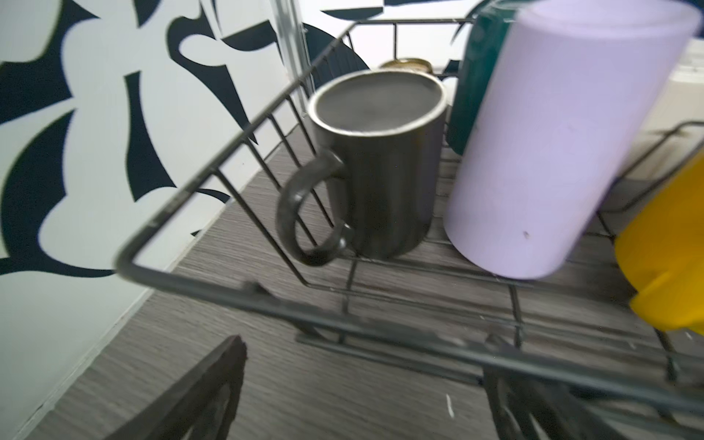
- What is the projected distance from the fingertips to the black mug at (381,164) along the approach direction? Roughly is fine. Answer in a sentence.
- I'd say 0.06 metres.
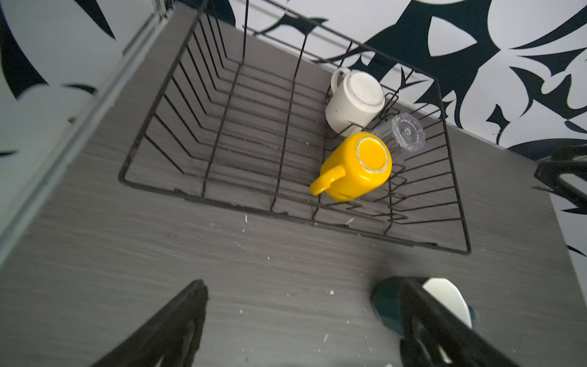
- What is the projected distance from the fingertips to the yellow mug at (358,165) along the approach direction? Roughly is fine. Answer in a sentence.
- I'd say 0.18 metres.
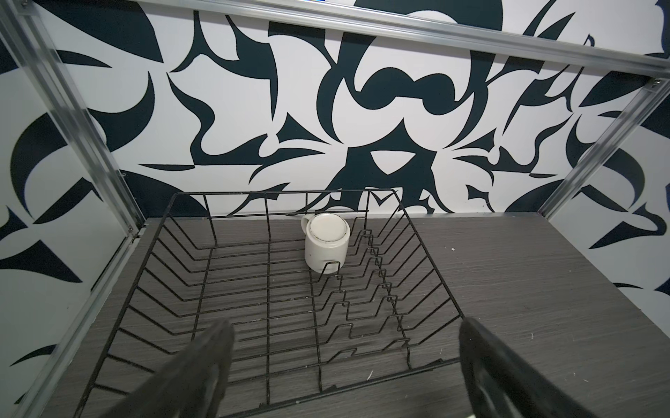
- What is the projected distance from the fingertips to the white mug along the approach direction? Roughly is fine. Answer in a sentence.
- I'd say 0.28 metres.
